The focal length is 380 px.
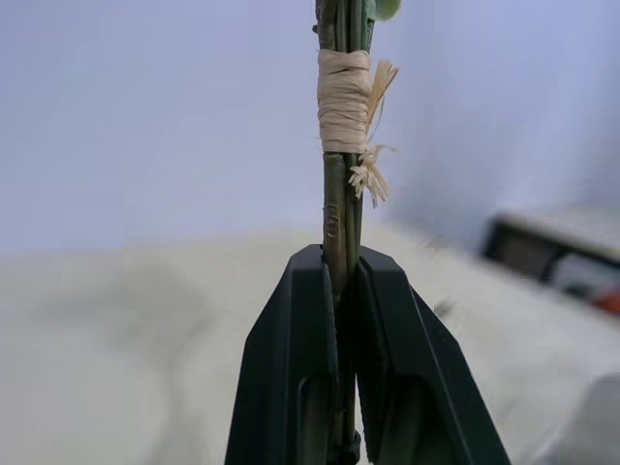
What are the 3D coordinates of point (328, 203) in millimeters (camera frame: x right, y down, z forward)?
(4, -7, 86)

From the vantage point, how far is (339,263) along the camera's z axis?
0.272ft

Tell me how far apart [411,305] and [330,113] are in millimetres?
46

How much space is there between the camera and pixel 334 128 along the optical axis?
0.086m

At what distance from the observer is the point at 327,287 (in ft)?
0.233

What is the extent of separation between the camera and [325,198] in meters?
0.087

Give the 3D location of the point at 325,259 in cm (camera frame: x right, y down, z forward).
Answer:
(0.4, 0.6, 8.3)

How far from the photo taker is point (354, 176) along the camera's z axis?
84 mm

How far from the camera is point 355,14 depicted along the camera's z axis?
0.277 feet

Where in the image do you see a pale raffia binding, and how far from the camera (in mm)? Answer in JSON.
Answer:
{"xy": [346, 102], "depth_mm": 85}

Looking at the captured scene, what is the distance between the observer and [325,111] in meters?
0.087

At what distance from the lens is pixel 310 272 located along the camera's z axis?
0.073 m
